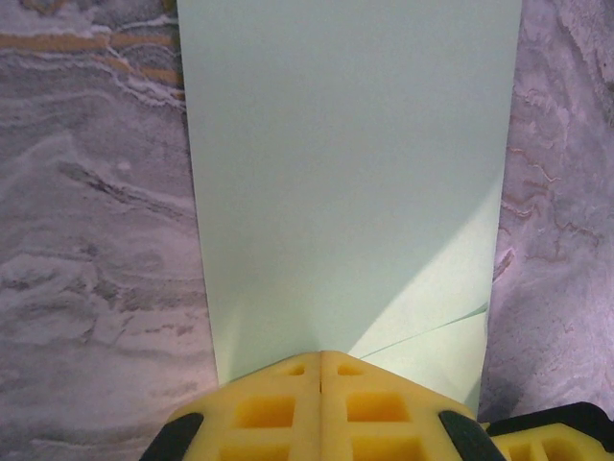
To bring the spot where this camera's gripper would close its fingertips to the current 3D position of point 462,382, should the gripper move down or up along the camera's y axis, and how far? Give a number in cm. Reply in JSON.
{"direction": "down", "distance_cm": 2.1}

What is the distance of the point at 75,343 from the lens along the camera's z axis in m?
0.062

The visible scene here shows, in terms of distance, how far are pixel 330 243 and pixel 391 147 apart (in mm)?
32

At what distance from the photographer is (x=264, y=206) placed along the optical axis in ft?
0.261

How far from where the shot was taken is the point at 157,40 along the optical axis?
6.3 cm

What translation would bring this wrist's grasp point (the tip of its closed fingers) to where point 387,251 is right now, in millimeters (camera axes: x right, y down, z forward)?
(20, -29, 12)

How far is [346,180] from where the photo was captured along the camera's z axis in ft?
0.304

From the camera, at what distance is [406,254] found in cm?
11.0

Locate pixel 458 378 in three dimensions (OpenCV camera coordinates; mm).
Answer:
(54, 54, 137)

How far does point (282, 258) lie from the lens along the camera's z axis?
84 millimetres

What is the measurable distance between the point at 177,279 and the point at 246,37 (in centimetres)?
4.8

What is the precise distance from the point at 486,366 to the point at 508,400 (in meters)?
0.032

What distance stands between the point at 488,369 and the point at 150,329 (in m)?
0.134

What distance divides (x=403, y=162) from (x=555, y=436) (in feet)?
0.352

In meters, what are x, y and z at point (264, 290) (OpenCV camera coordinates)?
(-0.010, 0.013, 0.082)

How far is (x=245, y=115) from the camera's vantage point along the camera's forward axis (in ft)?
0.244

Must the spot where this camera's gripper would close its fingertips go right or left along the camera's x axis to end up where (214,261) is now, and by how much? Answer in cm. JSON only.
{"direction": "left", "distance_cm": 2.1}

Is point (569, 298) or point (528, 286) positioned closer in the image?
point (528, 286)

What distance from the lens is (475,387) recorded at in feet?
0.476

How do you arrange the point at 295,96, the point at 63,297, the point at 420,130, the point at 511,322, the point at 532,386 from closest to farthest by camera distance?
the point at 63,297
the point at 295,96
the point at 420,130
the point at 511,322
the point at 532,386

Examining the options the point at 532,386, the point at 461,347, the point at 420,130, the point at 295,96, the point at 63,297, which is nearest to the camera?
the point at 63,297

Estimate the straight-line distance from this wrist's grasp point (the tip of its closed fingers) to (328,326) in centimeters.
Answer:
1.2

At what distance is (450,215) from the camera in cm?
12.0

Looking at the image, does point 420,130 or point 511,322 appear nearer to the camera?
point 420,130

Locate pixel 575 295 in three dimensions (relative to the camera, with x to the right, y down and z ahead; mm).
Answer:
(137, 33, 194)

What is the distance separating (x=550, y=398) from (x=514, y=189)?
125 millimetres

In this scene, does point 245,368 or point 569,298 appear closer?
point 245,368
